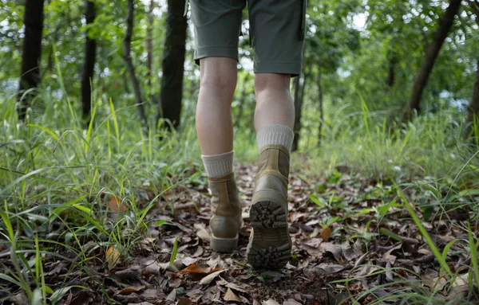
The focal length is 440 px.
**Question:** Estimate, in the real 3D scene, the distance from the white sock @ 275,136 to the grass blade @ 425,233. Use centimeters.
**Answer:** 51 centimeters

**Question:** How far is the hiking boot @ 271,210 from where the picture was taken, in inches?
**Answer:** 43 inches

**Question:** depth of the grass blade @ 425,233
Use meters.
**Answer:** 0.79 meters

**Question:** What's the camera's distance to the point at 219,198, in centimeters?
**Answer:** 133 centimeters

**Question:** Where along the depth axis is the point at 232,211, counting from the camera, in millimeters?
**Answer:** 1343 millimeters

